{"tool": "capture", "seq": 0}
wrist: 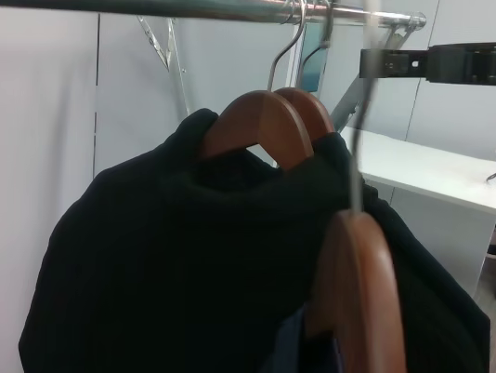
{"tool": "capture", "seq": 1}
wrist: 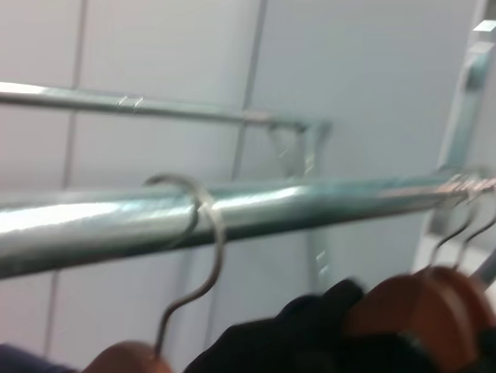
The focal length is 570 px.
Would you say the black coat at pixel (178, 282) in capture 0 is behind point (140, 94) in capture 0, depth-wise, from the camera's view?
no

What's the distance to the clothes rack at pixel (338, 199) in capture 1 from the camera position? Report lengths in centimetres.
The camera is 30.2 centimetres from the clothes rack at pixel (338, 199) in capture 1.

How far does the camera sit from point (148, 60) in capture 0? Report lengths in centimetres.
Looks like 111.5 centimetres.

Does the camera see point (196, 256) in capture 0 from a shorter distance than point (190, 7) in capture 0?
no

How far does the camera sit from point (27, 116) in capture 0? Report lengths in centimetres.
Looks like 105.2 centimetres.

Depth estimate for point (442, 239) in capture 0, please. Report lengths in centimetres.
I'd say 244.4 centimetres.

